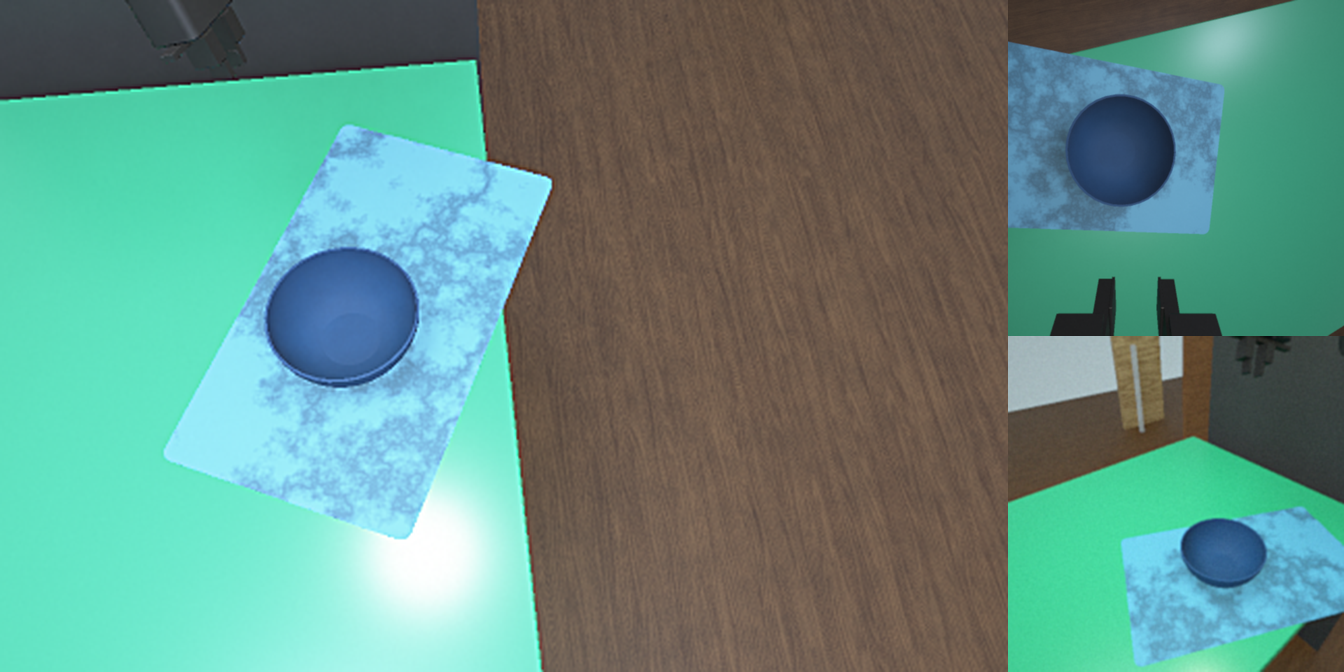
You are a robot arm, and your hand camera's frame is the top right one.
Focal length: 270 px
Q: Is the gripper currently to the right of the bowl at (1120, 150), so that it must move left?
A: yes
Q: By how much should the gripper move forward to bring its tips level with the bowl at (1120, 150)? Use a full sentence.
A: In the pointing direction, the distance still to close between the jaws and the bowl at (1120, 150) is 35.6 cm.
